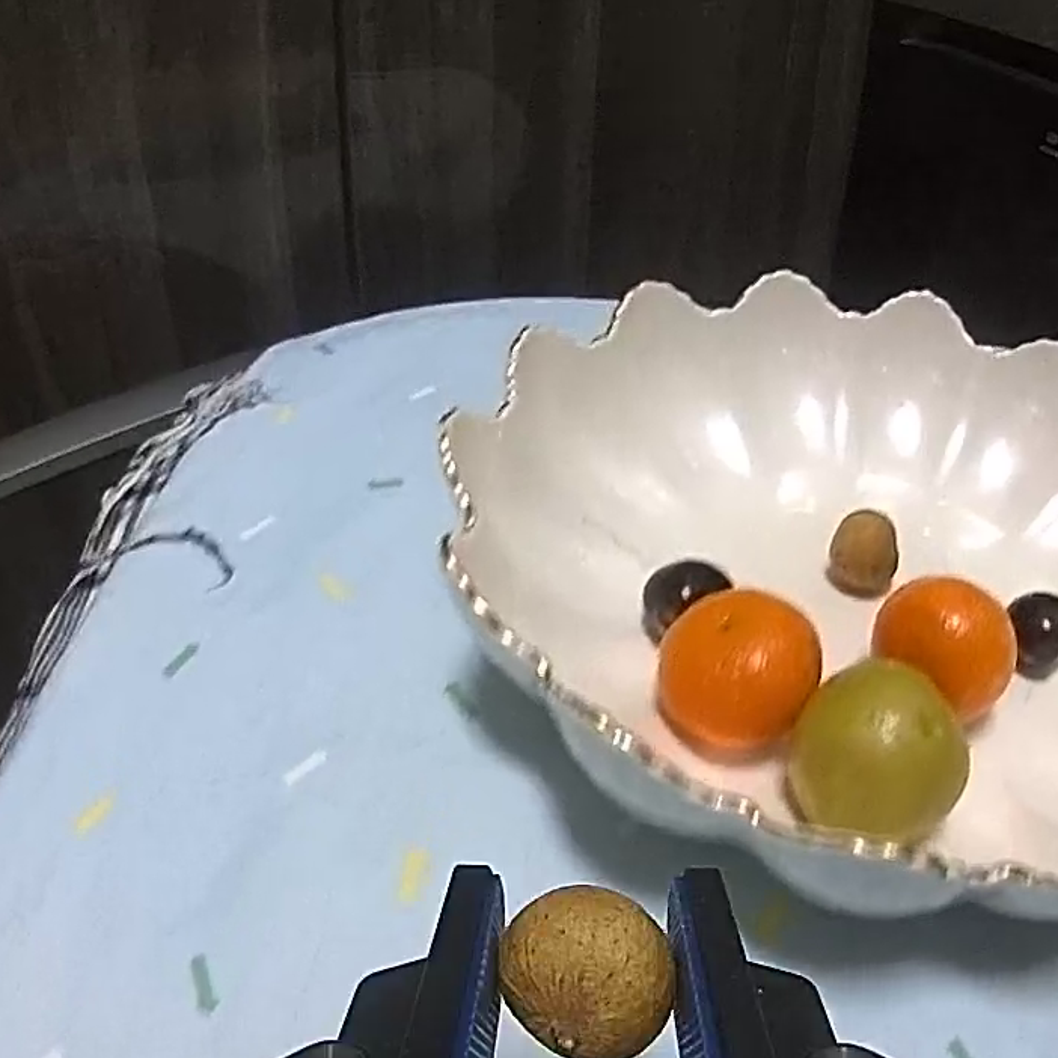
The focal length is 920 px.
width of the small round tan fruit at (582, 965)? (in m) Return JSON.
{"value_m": 0.022}
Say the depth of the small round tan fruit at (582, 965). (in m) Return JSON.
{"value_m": 0.103}
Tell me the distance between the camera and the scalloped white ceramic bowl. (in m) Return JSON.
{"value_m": 0.354}
